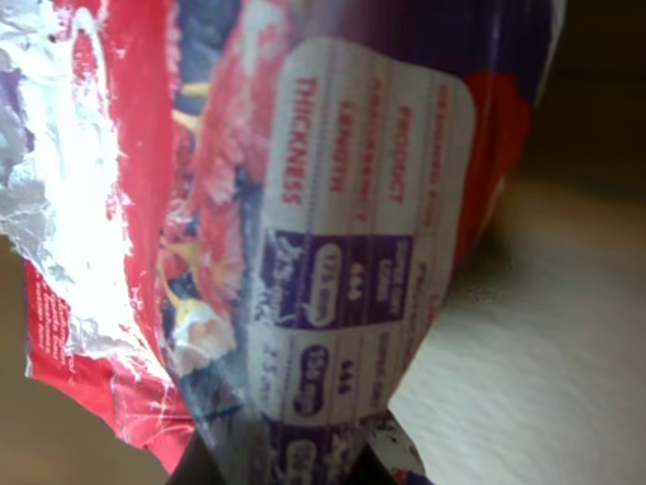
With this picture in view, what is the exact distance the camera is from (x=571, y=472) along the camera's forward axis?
139 mm

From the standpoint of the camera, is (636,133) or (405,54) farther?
(636,133)

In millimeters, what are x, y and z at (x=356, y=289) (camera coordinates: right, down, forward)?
(4, 6, 62)

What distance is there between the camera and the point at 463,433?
151 millimetres

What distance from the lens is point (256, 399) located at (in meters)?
0.062

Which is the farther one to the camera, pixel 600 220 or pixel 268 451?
pixel 600 220

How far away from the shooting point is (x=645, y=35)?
111 millimetres

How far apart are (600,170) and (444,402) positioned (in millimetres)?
76

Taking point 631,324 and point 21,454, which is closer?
point 631,324

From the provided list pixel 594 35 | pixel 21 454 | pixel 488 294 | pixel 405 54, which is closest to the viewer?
pixel 405 54

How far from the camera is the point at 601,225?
0.123 m

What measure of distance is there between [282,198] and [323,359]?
21 millimetres

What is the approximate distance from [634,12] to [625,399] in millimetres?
90

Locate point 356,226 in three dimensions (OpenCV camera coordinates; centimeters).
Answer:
(0.4, -0.2, 6.1)

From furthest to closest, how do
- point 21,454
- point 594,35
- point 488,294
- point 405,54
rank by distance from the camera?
1. point 21,454
2. point 488,294
3. point 594,35
4. point 405,54

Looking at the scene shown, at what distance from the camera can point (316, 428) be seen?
6.2 cm

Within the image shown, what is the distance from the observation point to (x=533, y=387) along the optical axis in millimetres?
139

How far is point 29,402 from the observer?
0.260 meters

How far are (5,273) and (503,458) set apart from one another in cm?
24.5

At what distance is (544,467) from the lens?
14.2 centimetres

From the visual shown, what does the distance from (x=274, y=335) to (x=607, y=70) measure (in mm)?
101

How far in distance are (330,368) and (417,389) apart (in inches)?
3.93

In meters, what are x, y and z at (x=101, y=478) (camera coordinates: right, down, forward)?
(-0.115, 0.123, 0.243)
